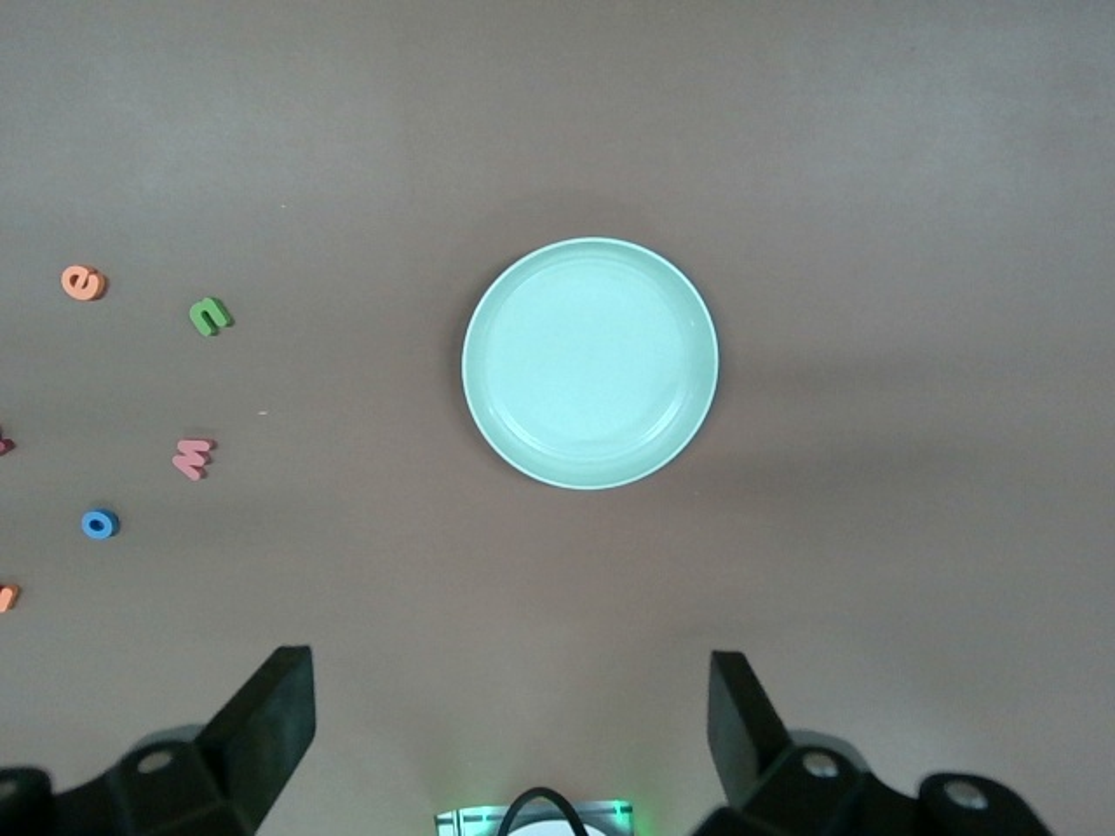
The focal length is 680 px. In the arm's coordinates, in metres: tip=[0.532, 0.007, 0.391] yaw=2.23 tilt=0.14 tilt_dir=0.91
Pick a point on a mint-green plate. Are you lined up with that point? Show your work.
Mint-green plate: pixel (589, 364)
Going straight down, the gripper lands at: (525, 374)
Offset right in the image ~ 0.051 m
Offset up in the image ~ 0.007 m
Image right, in the arm's axes = (cos(yaw), sin(yaw)) = (cos(2.23), sin(2.23)) = (-0.612, 0.790)
Image up, in the arm's axes = (-sin(yaw), cos(yaw)) = (-0.790, -0.612)
Move = offset right * image right + offset up * image up = 0.051 * (-0.612, 0.790) + 0.007 * (-0.790, -0.612) = (-0.037, 0.036) m
New position = tip + move = (0.532, 0.007) + (-0.037, 0.036) = (0.495, 0.043) m
Distance to move = sqrt((-0.037)**2 + 0.036**2) = 0.052 m
Lined up (within 0.02 m)? 0.052 >= 0.02, so no
